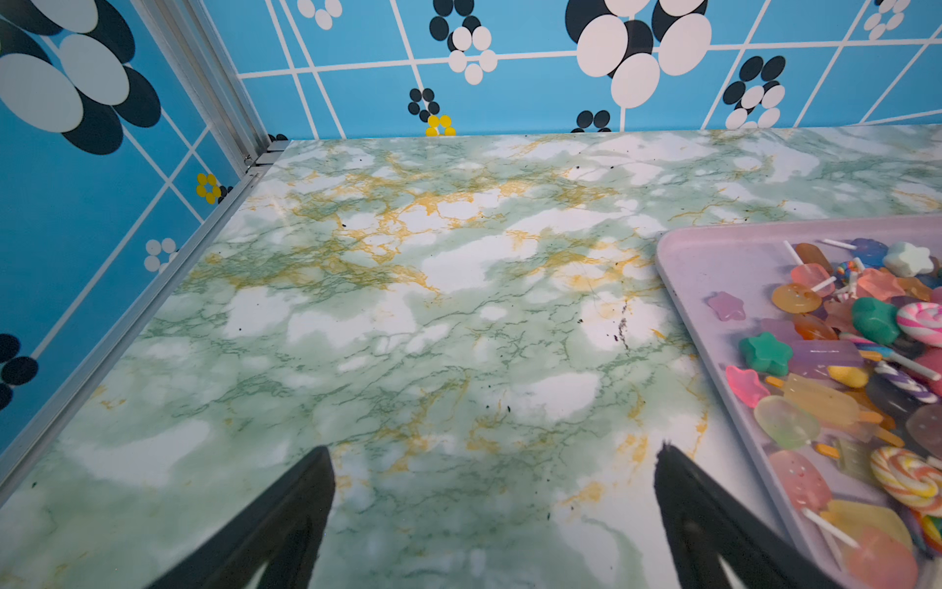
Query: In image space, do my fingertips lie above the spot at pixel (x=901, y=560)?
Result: yes
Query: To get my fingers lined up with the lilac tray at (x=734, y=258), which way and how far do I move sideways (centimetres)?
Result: right 18.6 centimetres
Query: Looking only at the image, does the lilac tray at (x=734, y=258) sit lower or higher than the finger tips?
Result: higher
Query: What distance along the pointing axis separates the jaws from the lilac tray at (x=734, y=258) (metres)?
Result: 0.166 metres
